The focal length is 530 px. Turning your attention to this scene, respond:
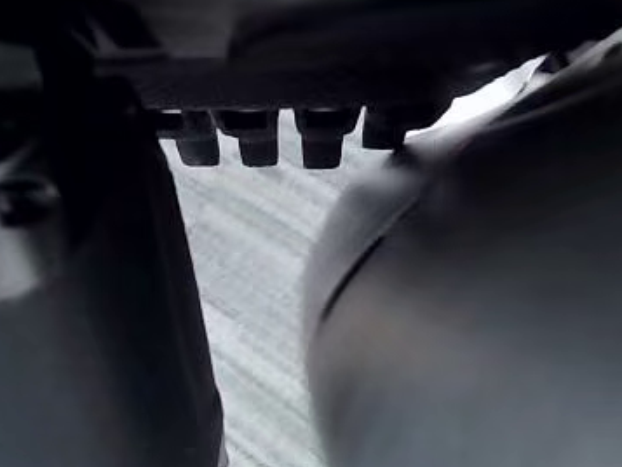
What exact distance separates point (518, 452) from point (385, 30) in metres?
0.07

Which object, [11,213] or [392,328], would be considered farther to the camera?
[392,328]

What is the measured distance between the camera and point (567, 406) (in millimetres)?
86

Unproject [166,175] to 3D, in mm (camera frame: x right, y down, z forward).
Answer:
(-19, -8, 69)

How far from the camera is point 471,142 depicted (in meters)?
0.11

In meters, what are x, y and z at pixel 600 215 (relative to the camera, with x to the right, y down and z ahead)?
(0.046, -0.003, 0.089)

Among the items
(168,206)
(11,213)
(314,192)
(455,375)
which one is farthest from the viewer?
(314,192)

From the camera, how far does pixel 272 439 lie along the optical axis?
601 millimetres

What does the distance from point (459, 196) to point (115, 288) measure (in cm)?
6.9

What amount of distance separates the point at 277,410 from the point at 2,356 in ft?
1.92

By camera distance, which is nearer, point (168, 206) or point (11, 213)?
point (11, 213)

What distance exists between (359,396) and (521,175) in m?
0.05

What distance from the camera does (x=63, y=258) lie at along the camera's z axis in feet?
0.17

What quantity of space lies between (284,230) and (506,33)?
1.824 ft

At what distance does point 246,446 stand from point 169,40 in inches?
24.13

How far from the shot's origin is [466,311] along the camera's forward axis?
0.312ft

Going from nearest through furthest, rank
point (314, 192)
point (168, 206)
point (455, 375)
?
point (168, 206), point (455, 375), point (314, 192)

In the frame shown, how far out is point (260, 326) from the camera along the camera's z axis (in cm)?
61.5

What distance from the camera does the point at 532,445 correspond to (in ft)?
0.29

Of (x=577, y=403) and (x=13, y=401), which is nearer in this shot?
(x=13, y=401)

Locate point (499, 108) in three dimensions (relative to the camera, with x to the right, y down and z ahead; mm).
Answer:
(37, -24, 107)

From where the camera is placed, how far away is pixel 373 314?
105mm

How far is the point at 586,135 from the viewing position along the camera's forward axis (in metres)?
0.10
